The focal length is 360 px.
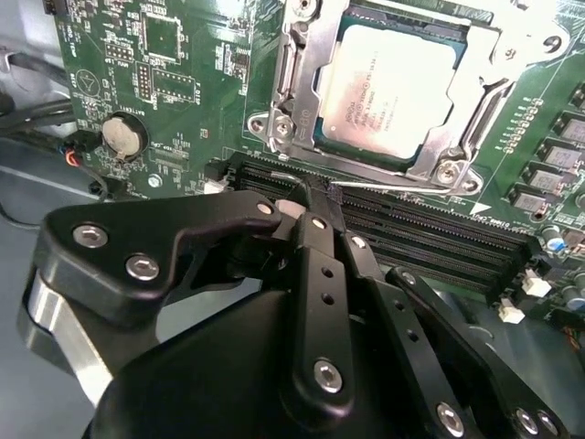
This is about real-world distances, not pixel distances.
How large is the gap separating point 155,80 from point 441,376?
0.156 m

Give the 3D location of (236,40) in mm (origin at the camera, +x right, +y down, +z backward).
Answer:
(-21, -69, -141)

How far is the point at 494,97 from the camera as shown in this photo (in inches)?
4.96

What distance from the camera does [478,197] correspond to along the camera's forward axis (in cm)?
15.4

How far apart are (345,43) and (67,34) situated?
123 mm

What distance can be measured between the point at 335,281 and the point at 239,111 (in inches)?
3.86

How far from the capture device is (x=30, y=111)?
0.641 ft

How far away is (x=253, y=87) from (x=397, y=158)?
0.217 ft

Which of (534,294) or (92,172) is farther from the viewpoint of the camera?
(92,172)

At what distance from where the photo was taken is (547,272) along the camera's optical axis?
0.475 feet

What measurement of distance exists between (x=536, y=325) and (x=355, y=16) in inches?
6.77

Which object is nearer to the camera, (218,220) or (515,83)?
(218,220)

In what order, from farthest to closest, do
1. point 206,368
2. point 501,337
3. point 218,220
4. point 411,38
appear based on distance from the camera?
point 501,337
point 411,38
point 218,220
point 206,368

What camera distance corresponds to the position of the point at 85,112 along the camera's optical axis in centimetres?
18.0

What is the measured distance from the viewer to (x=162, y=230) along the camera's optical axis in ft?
0.264

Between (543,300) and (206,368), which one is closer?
(206,368)

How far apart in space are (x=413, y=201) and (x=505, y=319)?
2.71 inches

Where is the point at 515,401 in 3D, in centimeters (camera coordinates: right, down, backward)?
(5.1, 4.2, -8.2)

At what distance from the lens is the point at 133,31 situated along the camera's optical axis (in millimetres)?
149

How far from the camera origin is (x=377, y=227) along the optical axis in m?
0.174

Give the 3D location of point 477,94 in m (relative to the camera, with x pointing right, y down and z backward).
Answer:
(0.066, -0.043, -0.126)

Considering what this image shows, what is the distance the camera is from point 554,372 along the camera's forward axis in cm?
16.3

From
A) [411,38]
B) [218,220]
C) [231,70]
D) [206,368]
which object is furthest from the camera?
[231,70]
